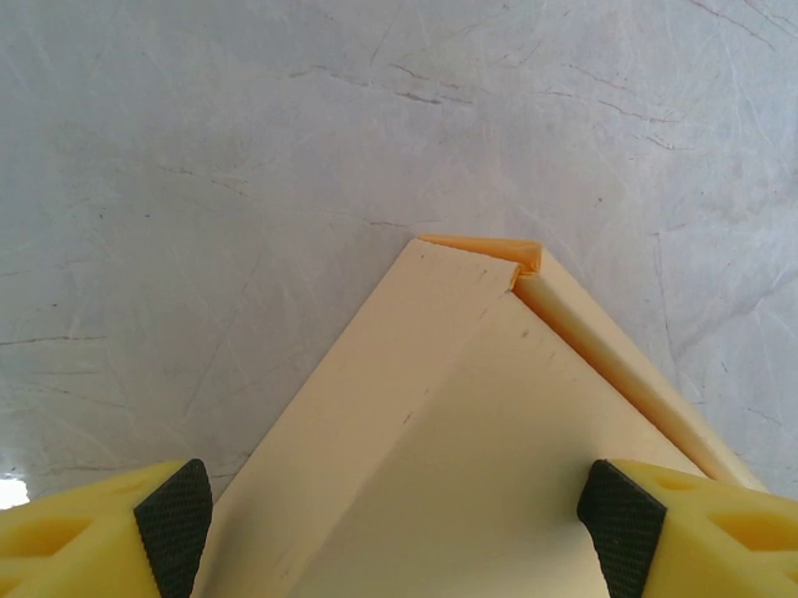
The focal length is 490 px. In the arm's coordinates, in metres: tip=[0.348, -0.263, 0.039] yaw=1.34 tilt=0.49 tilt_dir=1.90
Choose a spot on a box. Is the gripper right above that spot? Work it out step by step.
Box: at (474, 436)
Spot straight below the gripper: (396, 485)
Gap right in the image ≈ 0.007 m
Gap up in the image ≈ 0.016 m
Image right, in the arm's axes = (cos(yaw), sin(yaw)) = (cos(1.34), sin(1.34)) = (0.229, 0.973)
Image up, in the arm's axes = (-sin(yaw), cos(yaw)) = (-0.973, 0.229)
Move = gap right * image right + gap up * image up = 0.007 * (0.229, 0.973) + 0.016 * (-0.973, 0.229) = (-0.014, 0.010) m
New position = tip + move = (0.348, -0.263) + (-0.014, 0.010) = (0.334, -0.253) m
Length of the move = sqrt((-0.014)^2 + 0.010^2) = 0.017 m
Lined up (within 0.02 m)? 0.017 < 0.02, so yes
